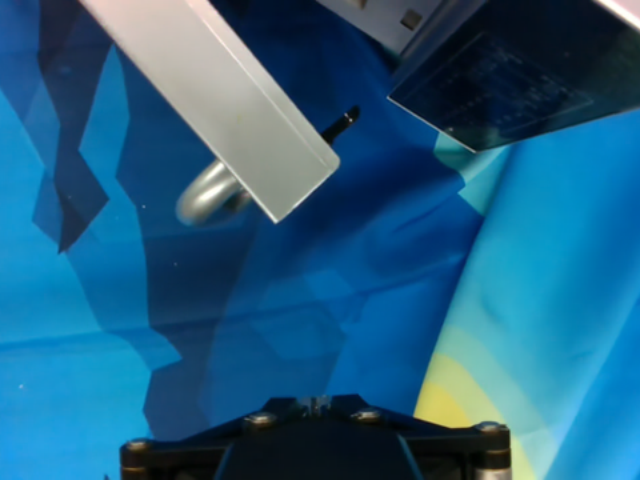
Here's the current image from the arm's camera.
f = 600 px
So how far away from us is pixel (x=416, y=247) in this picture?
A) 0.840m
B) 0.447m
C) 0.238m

B) 0.447m

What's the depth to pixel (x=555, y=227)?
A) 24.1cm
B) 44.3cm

B) 44.3cm

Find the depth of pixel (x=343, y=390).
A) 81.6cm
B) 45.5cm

B) 45.5cm

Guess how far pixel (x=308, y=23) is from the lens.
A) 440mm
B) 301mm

A) 440mm

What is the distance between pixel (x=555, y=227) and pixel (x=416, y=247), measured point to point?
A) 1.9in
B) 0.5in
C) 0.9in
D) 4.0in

D) 4.0in

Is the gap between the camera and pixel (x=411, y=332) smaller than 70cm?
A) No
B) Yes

B) Yes

